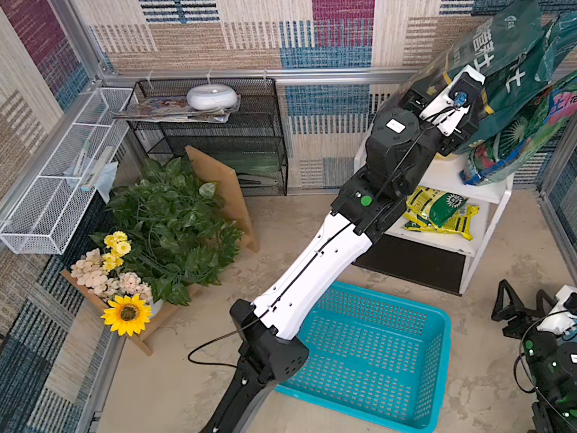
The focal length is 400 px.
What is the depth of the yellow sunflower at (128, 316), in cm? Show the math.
True size ≈ 7.3 cm
Edge pixels: (114, 301), (143, 330)
Size in the image = sqrt((143 - 114)^2 + (330 - 301)^2) = 41 px
Depth = focal length * true size / size in the image = 400 * 7.3 / 41 = 71.2 cm
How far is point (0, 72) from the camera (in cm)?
67.8
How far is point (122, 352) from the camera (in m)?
0.92
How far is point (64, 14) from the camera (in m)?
0.82
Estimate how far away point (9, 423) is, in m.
0.69
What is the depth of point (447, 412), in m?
0.83
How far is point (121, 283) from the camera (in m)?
0.77
